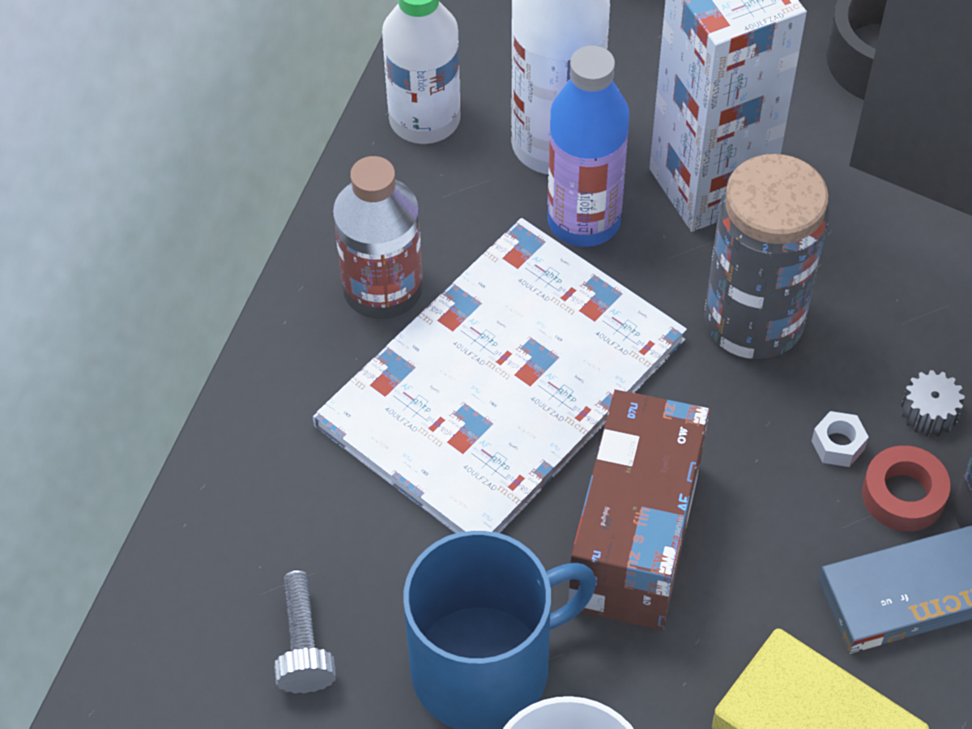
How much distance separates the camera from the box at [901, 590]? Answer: 1.31 meters
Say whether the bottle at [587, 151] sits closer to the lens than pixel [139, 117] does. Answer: yes
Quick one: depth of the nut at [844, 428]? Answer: 1.39 meters
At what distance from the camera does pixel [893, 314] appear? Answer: 1.46 meters
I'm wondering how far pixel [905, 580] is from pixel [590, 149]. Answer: 0.36 meters
